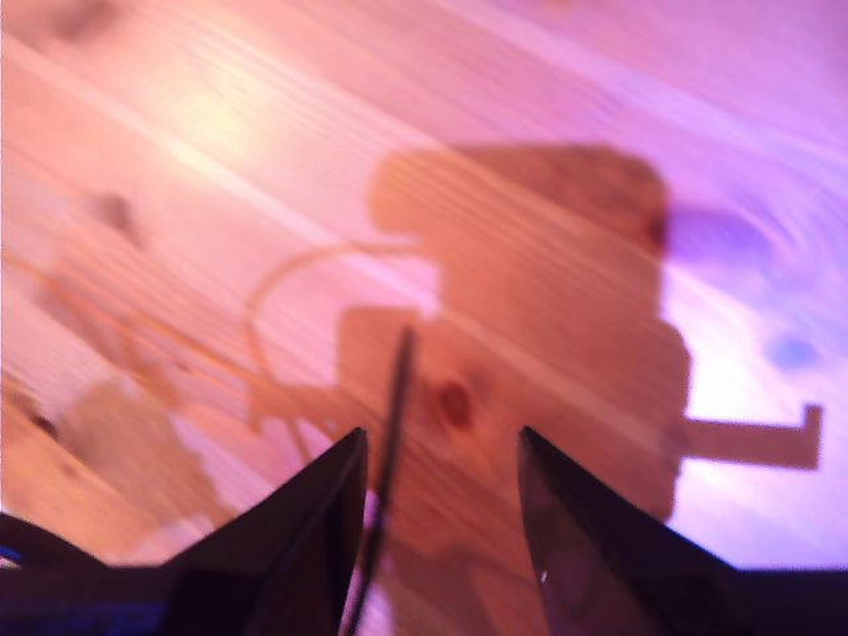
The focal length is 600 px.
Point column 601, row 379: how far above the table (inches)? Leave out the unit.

0.0

